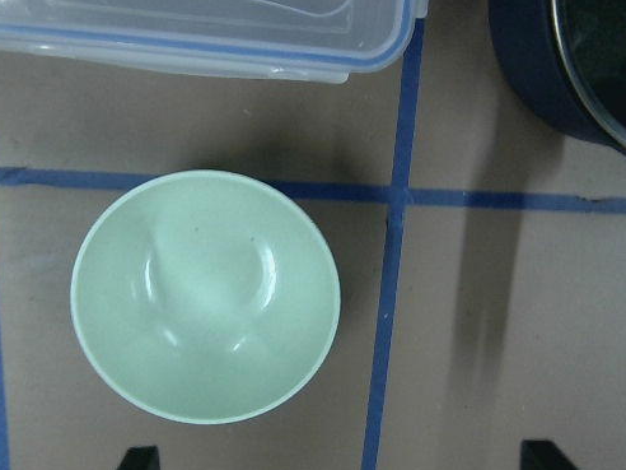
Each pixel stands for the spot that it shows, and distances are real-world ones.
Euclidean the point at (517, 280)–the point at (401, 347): 3.0 inches
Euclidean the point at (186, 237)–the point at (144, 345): 2.5 inches
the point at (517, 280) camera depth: 13.6 inches
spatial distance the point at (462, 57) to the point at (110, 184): 7.8 inches
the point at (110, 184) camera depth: 12.5 inches
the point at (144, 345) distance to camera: 12.8 inches
